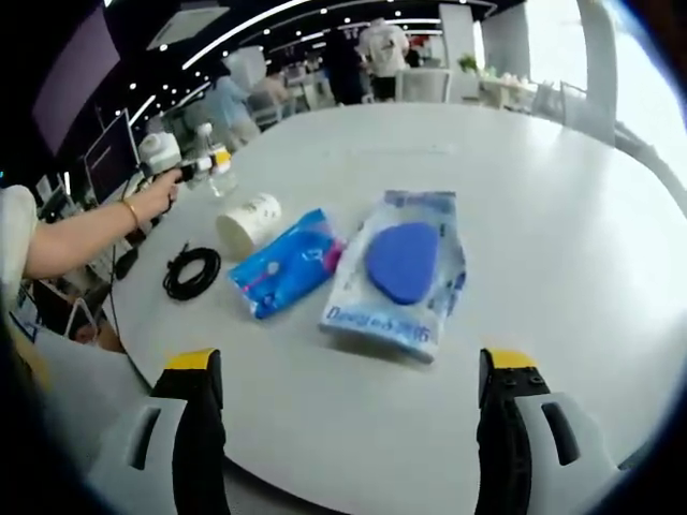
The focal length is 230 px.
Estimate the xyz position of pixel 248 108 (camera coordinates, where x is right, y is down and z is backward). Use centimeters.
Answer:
(-126.0, -182.6, -225.7)

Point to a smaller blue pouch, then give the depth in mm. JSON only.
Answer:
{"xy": [284, 264], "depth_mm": 240}

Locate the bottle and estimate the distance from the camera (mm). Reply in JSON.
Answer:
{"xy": [219, 163], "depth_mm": 376}

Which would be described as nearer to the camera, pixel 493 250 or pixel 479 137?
pixel 493 250

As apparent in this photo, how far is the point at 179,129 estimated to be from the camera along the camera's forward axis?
3525 mm

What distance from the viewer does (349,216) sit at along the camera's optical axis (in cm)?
31.7

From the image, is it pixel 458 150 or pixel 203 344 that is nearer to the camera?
pixel 203 344

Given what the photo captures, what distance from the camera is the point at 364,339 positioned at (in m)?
0.193

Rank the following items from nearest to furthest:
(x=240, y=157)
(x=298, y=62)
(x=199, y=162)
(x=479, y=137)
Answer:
1. (x=199, y=162)
2. (x=479, y=137)
3. (x=240, y=157)
4. (x=298, y=62)

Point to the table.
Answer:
[558, 247]

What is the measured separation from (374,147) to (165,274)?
1.675 ft

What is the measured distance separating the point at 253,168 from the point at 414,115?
0.545 metres

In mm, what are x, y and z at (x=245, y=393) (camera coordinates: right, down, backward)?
(-98, 133, -170)

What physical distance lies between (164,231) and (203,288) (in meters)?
0.336

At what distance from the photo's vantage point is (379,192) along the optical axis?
345mm

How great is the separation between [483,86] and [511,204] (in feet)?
14.742

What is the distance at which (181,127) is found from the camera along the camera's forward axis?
139.45 inches

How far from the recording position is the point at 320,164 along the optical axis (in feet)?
1.515

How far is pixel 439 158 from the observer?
398mm

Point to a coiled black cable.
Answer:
(192, 271)

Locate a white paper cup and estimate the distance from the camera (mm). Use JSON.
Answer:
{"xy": [249, 223], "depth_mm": 273}

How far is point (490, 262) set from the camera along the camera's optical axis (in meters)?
0.218
